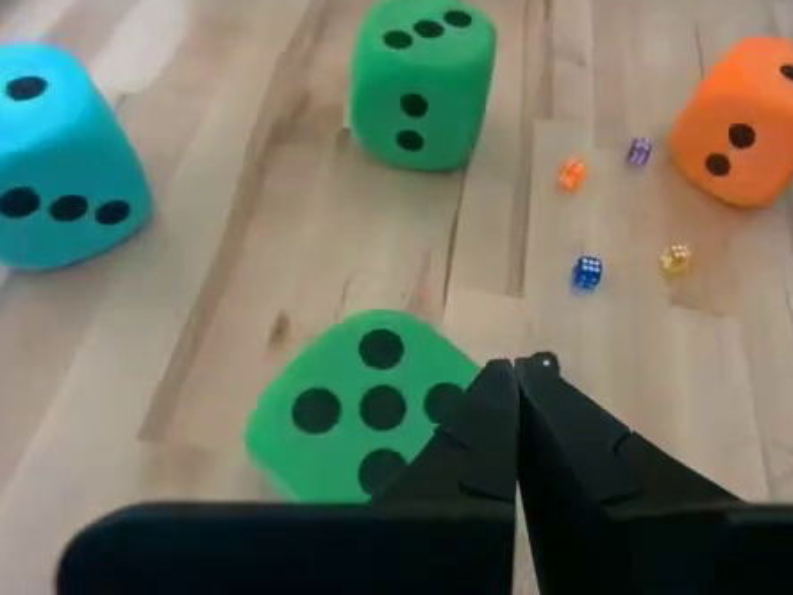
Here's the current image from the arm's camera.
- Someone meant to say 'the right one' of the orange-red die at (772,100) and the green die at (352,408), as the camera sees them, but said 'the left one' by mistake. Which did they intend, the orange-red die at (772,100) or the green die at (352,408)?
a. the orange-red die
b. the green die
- a
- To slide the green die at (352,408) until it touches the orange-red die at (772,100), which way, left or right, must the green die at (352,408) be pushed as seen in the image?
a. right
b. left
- a
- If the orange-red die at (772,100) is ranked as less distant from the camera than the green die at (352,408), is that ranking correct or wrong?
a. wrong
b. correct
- a
